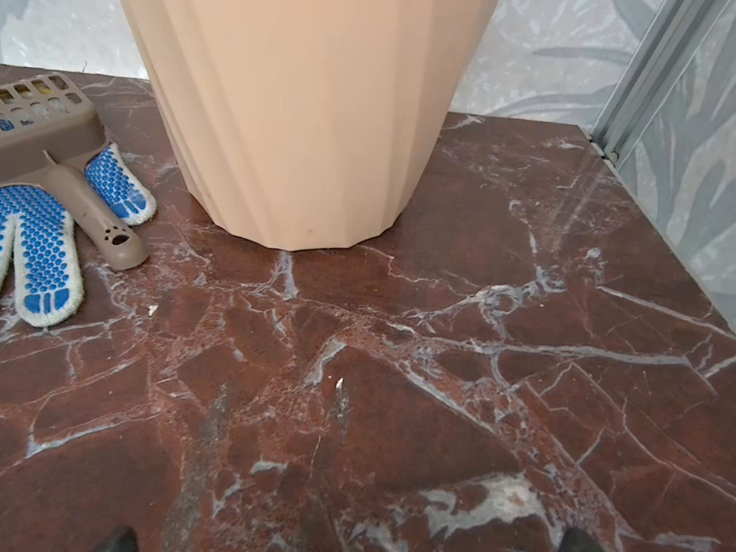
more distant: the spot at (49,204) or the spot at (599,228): the spot at (599,228)
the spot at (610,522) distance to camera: 17.6 centimetres
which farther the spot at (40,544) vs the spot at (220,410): the spot at (220,410)
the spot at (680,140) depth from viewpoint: 40.7 centimetres
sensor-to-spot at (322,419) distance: 18.3 centimetres
